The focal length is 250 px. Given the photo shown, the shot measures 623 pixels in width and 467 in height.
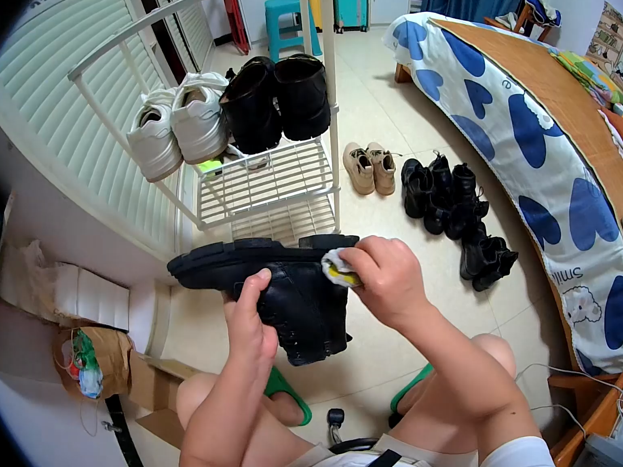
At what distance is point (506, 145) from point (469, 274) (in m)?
0.486

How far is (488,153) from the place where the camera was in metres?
0.745

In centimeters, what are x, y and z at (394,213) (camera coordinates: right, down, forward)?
(30.0, -7.1, 87.0)

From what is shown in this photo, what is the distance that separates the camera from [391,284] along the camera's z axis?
0.820ft

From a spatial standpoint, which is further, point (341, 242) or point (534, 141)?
point (534, 141)

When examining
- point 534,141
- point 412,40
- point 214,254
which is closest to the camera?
point 214,254

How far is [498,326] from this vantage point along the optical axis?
0.635m

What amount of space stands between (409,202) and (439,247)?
194 millimetres

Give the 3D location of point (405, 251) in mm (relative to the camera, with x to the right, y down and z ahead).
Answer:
(112, 22, 284)

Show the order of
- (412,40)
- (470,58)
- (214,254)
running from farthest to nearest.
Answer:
1. (412,40)
2. (470,58)
3. (214,254)

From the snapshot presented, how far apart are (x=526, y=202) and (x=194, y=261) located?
37.70 inches

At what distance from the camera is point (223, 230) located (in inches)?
34.48

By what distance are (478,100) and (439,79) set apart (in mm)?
245

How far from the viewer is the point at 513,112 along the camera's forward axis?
554mm

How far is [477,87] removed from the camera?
0.663 meters

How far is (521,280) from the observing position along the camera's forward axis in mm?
678

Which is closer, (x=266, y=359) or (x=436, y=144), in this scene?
(x=266, y=359)

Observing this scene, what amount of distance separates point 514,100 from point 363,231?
0.737 metres

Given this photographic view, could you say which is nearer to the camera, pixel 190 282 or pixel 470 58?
pixel 190 282

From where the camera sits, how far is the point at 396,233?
828 mm

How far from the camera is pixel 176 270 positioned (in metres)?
0.265

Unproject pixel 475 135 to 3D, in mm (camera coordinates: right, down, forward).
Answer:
(647, -397, 783)

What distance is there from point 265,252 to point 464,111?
0.976 meters
